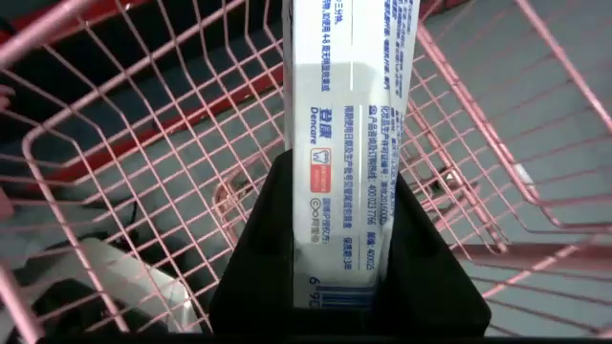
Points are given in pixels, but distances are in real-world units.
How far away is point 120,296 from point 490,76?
1164mm

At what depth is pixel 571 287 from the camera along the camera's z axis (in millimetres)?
905

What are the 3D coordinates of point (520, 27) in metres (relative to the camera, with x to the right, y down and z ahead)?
(0.719, -0.481, 0.998)

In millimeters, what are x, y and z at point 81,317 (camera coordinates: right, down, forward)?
(-465, 306, 665)

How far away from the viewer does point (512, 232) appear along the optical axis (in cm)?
93.0

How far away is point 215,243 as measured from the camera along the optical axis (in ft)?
2.988

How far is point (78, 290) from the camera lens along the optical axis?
2.218 ft

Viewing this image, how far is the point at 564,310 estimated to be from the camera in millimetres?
899

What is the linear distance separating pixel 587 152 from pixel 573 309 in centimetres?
46.9

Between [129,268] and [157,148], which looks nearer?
[129,268]

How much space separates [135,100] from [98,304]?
49.4 cm

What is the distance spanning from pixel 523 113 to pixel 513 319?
628 mm

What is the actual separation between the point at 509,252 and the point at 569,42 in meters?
1.063

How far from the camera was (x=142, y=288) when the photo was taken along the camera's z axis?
681mm

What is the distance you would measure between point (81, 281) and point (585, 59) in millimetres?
1563

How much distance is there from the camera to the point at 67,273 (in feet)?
2.210

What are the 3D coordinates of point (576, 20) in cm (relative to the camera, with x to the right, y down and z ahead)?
(91.0, -50.9, 100.8)

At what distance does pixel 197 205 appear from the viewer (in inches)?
35.97

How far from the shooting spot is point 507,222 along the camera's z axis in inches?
36.73

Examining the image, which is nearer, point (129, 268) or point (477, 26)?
point (129, 268)
